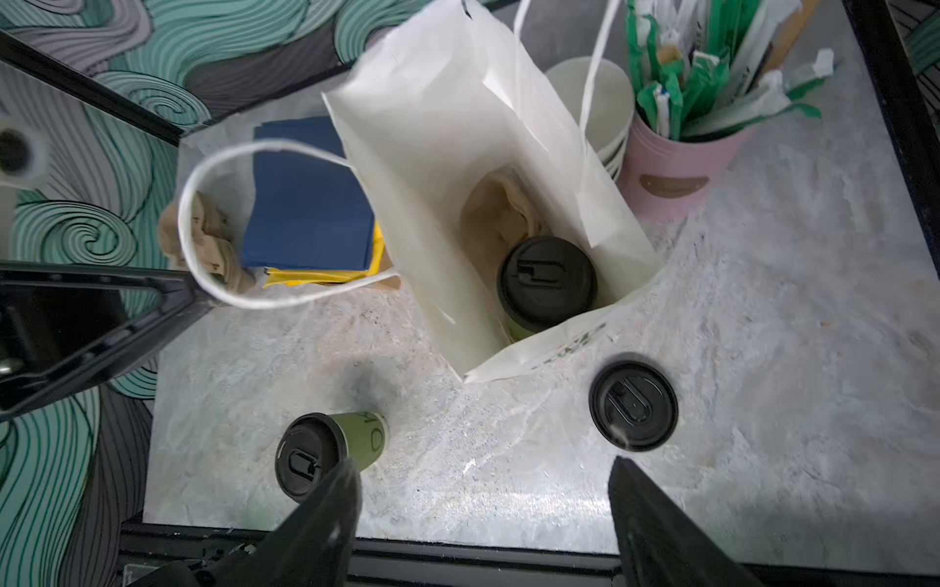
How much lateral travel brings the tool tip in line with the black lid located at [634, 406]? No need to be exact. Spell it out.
right by sixteen centimetres
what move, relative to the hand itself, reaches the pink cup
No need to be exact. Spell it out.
right by seventeen centimetres, up by four centimetres and forward by twenty-four centimetres
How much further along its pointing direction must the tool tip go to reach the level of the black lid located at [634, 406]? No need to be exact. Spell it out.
twenty centimetres
